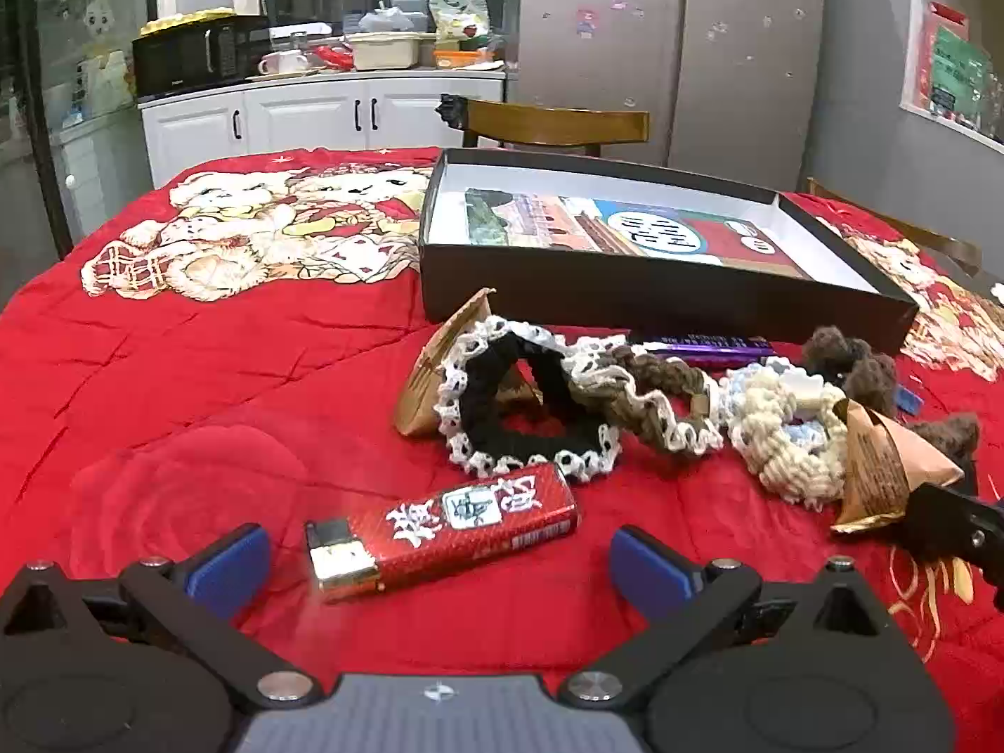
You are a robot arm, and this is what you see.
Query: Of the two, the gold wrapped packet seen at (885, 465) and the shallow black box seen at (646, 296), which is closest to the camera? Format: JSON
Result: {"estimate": "gold wrapped packet"}
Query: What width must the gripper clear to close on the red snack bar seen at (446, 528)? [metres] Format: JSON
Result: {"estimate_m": 0.022}
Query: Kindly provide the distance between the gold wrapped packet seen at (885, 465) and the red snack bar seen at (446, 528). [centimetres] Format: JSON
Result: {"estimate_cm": 16.0}
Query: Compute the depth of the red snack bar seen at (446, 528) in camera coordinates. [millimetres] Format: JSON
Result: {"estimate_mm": 151}
